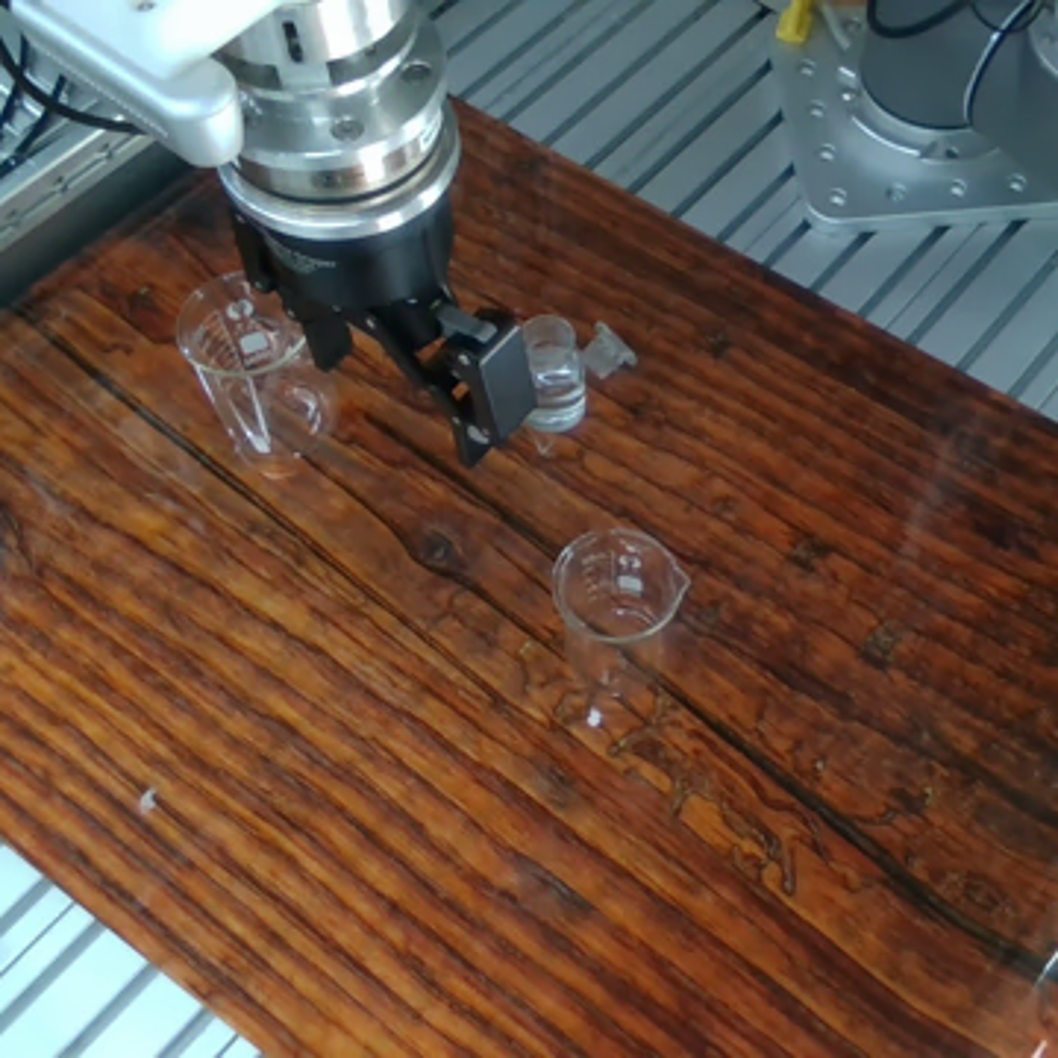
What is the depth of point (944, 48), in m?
0.919
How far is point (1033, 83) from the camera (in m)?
0.870
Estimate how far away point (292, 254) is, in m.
0.514
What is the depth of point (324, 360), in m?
0.651
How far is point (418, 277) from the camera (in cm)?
53.2
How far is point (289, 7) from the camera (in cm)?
42.0
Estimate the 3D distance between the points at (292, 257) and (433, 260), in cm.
5.4
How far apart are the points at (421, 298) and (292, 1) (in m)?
0.147
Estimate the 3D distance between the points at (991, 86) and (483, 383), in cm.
51.6
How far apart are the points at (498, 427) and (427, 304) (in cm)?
6.1
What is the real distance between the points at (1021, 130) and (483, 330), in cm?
51.0
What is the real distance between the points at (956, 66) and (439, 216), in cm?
52.4
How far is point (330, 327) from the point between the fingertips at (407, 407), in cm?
5.1
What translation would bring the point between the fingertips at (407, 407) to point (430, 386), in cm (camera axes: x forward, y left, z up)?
-7.3, -2.4, 0.2
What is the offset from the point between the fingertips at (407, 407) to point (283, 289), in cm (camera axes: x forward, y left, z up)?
-2.6, 5.2, 5.2
